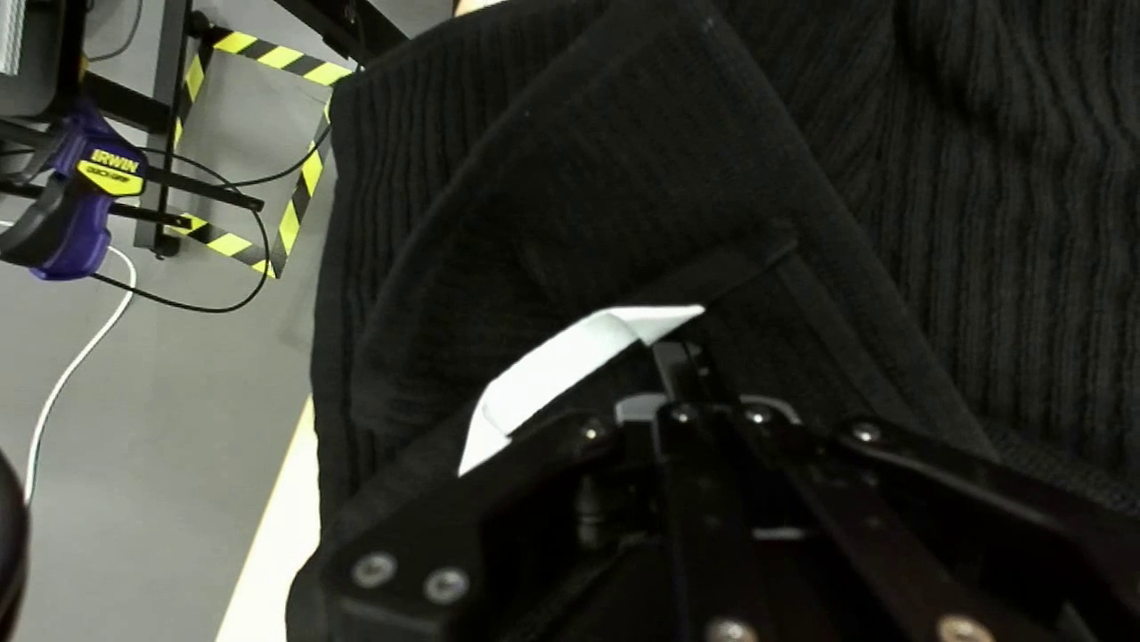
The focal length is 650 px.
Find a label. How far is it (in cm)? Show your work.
Position in the image: (561, 366)
Endpoints: (546, 340), (577, 385)
Span in the image = √((577 - 546)² + (385 - 340)²) = 55 px
Real span ≈ 1.4 cm
Depth = focal length × real span / span in the image = 650 × 1.4 / 55 = 16.5 cm
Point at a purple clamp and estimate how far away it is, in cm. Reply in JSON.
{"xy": [81, 196], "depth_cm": 48.8}
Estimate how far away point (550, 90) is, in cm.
17.6
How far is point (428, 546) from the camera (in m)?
0.090
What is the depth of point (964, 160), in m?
0.173
